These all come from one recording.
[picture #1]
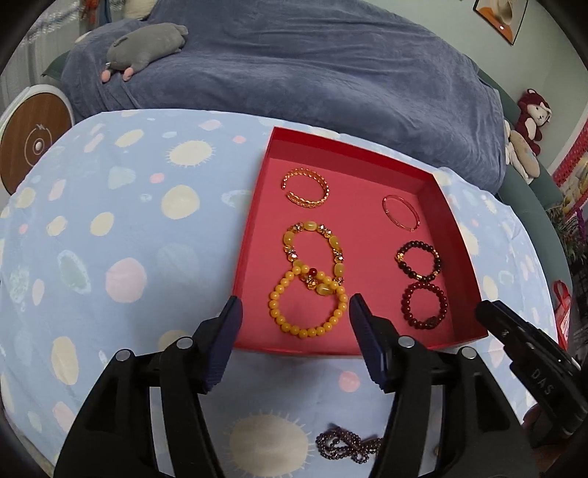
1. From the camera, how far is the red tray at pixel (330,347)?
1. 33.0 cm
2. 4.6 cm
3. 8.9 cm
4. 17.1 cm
4
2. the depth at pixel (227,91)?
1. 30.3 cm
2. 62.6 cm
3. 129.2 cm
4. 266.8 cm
2
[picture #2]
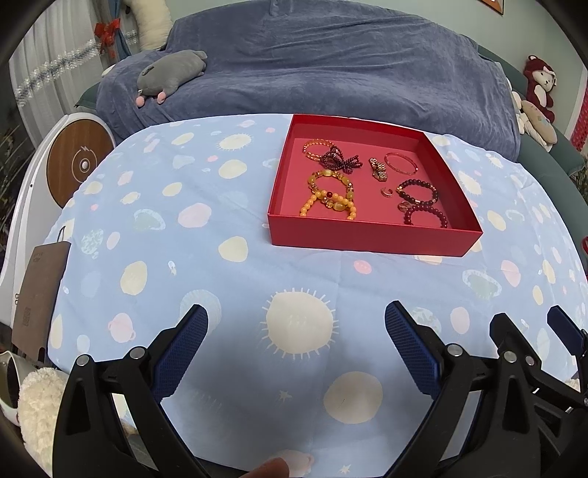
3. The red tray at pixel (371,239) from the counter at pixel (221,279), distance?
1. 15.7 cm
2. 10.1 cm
1
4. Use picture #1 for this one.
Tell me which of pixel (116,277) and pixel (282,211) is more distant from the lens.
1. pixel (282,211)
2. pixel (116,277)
1
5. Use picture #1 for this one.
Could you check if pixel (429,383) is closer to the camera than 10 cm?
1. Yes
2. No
1
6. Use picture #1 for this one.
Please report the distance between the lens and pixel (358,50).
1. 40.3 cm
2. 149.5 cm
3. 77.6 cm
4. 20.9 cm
3
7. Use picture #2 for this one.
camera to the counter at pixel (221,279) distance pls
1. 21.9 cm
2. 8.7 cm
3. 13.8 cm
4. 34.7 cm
1
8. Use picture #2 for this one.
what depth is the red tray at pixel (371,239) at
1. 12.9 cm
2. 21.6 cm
2
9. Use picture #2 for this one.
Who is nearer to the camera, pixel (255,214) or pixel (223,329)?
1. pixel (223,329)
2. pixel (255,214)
1
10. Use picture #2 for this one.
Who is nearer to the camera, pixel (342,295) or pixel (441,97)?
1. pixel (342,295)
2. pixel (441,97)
1
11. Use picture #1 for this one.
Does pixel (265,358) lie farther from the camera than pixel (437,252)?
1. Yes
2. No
2
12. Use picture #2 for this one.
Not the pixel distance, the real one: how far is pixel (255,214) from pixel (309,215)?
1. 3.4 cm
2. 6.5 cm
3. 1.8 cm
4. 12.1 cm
2
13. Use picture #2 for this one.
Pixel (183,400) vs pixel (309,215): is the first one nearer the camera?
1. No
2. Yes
2
